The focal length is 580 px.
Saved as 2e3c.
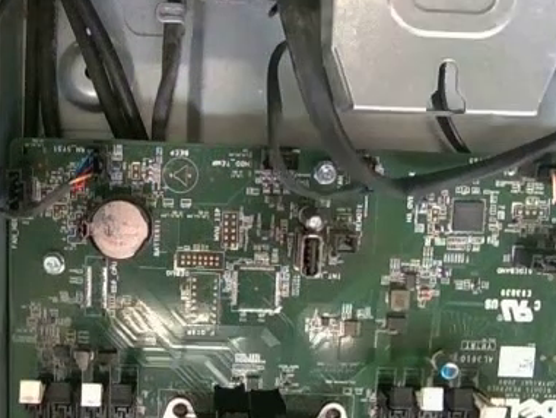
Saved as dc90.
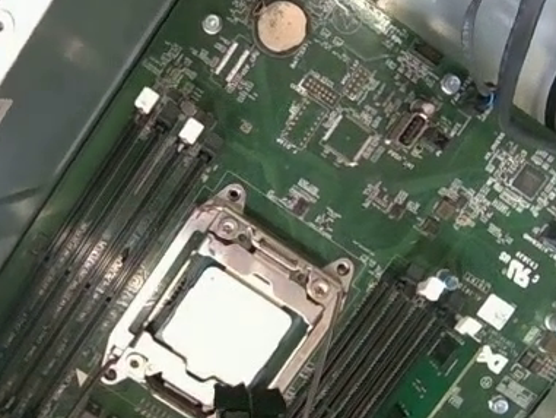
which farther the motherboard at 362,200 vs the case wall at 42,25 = motherboard
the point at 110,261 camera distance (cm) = 24.0
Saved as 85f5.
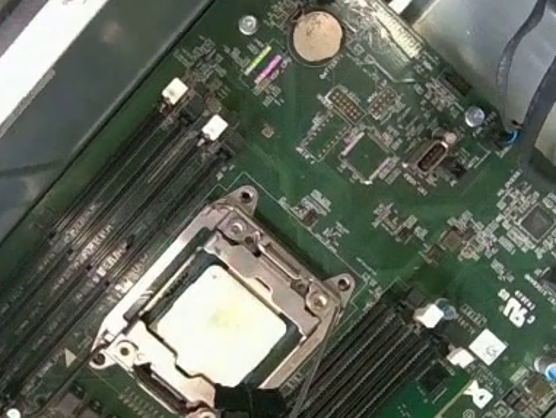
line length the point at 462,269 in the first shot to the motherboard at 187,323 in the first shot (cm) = 10.1
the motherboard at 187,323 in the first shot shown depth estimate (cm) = 20.8
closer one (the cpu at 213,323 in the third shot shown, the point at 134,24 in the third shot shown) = point at 134,24 in the third shot shown
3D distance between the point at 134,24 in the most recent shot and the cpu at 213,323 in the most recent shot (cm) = 12.9
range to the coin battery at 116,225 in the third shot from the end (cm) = 19.5
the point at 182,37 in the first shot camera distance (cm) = 20.9
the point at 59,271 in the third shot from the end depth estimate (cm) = 20.0
